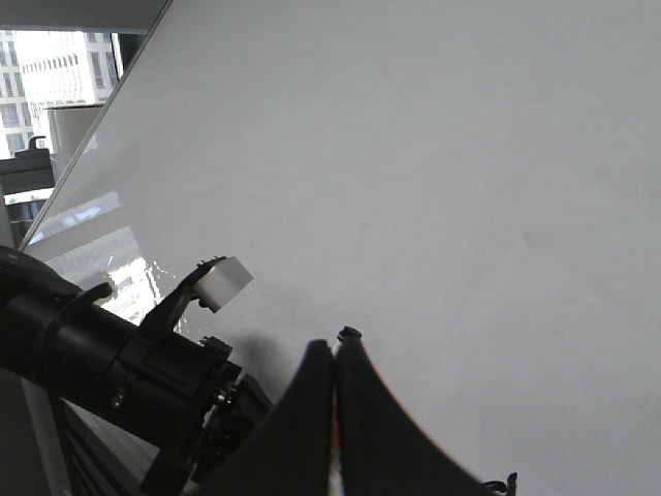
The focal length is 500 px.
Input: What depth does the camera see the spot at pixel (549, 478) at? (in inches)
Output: ~10.0 in
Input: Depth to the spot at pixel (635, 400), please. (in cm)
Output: ~24.5 cm
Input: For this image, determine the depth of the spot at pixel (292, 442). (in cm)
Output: ~7.2 cm
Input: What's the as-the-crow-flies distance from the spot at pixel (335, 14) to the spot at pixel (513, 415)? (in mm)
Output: ~435 mm
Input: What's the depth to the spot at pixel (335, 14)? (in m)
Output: ~0.540 m
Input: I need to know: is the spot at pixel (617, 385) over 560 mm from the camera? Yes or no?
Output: No
